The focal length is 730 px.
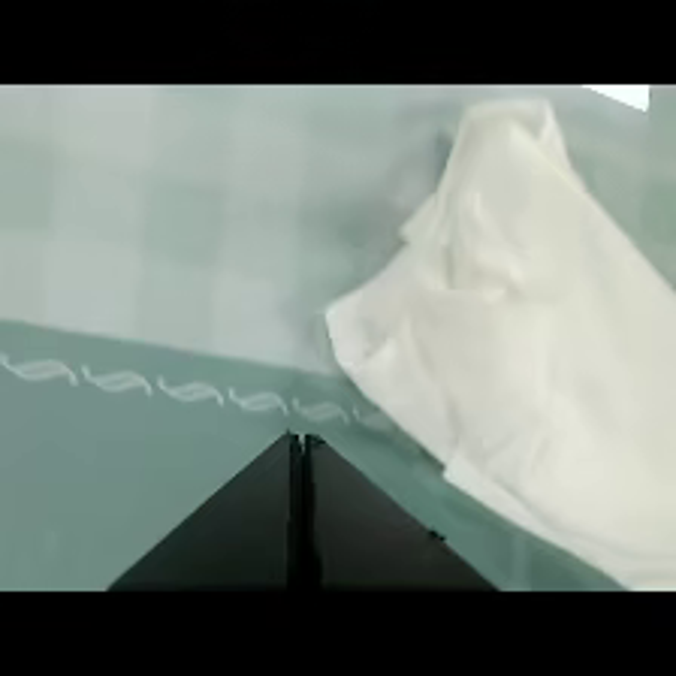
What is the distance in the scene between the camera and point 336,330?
38.1 cm

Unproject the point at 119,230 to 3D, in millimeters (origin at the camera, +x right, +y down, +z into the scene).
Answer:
(-91, -56, 339)

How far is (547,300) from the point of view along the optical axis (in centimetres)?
43.5

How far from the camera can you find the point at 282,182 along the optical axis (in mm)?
371

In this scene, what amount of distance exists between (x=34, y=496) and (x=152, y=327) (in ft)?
0.301

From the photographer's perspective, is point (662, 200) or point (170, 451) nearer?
point (170, 451)

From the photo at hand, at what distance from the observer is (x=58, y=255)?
32.8 cm

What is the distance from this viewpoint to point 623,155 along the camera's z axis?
0.459 m

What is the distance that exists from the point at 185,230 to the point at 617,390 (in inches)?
11.22

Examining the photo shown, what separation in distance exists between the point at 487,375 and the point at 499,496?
70 millimetres

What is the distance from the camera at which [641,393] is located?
46.2 cm

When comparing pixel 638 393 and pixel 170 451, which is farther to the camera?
pixel 638 393

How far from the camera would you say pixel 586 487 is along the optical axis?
17.43 inches

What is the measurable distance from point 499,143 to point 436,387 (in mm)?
148

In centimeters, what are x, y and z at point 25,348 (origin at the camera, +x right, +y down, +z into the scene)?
(-12.8, -0.1, 32.1)

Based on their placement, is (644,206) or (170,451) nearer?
(170,451)

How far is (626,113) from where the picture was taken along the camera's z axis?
46.1 cm

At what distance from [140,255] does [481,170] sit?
0.663ft

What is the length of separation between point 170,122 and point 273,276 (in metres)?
0.089

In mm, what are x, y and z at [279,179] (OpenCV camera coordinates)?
(-18, -87, 370)

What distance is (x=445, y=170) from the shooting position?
408mm
